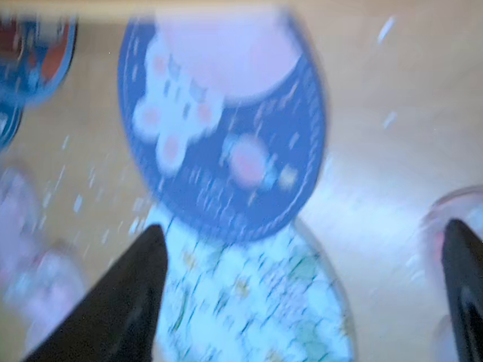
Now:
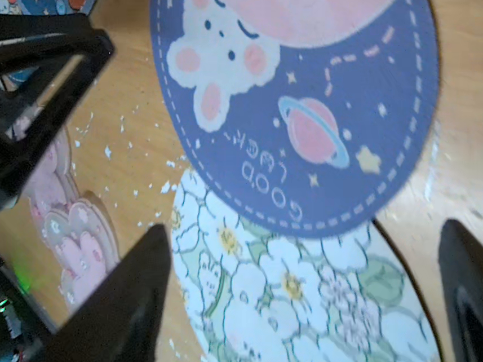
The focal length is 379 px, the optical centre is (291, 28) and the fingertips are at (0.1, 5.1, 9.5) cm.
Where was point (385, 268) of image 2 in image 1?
[306, 252]
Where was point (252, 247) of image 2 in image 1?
[211, 258]
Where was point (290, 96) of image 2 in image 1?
[233, 133]
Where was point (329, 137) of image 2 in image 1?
[262, 162]
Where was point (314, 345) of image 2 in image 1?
[260, 331]
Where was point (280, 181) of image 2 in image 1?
[229, 201]
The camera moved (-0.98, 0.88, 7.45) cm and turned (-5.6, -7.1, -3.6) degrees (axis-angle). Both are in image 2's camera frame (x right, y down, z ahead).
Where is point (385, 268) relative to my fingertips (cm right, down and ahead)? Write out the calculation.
In image 1: (306, 252)
Lens distortion: small
Without the rotation = (306, 252) rotated by (5.6, 7.1, 3.6) degrees = (339, 208)
Shift in y = 208 - 268 = -60 px
Pixels from centre = 208 - 28 = 180 px
Depth = (focal length * move down - pixels from centre * move ahead) / shift = (379 * 0.88 - 180 * 7.45) / (-60) = (333.52 - 1341) / (-60) = -1007.48 / (-60) = 16.8 cm
Right of the camera ≈ 4.2 cm
Down from the camera ≈ 9.9 cm
Offset = (right, down, depth) - fingertips = (4.2, 9.9, 16.8) - (0.1, 5.1, 9.5) = (4.1, 4.8, 7.3) cm
Between the fingers? no
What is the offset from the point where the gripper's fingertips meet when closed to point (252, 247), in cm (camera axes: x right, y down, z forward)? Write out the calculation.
In image 1: (211, 258)
Lens distortion: small
Without the rotation = (211, 258) rotated by (5.6, 7.1, 3.6) degrees = (250, 203)
Shift in y = 203 - 247 = -44 px
Pixels from centre = 203 - 28 = 175 px
Depth = (focal length * move down - pixels from centre * move ahead) / shift = (379 * 0.88 - 175 * 7.45) / (-44) = (333.52 - 1303.75) / (-44) = -970.23 / (-44) = 22.1 cm
Right of the camera ≈ -2.2 cm
Down from the camera ≈ 11.9 cm
Offset = (right, down, depth) - fingertips = (-2.2, 11.9, 22.1) - (0.1, 5.1, 9.5) = (-2.3, 6.8, 12.6) cm
Between the fingers? no
